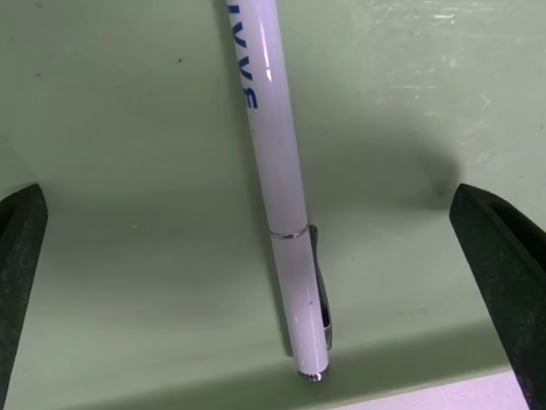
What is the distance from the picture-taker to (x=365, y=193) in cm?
13.1

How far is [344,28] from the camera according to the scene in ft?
0.37

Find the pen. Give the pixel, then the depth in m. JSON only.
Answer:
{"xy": [279, 164], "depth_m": 0.118}

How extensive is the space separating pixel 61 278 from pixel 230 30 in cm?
7.3

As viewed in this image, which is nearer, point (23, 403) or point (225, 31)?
point (225, 31)

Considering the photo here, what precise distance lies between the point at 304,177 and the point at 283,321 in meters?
0.04

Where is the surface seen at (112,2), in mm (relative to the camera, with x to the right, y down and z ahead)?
(-31, -39, 102)

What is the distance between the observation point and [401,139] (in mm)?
125

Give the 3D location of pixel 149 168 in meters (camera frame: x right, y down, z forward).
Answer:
(-0.028, -0.008, 0.120)

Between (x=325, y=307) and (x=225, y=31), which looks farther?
(x=325, y=307)

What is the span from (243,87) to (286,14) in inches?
0.64

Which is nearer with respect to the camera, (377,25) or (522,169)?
(377,25)

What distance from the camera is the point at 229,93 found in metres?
0.12

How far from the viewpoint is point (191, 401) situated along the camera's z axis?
0.15 m

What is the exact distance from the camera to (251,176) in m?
0.12

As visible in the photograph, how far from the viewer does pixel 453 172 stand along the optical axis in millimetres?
131

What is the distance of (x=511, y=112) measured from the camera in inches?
4.96
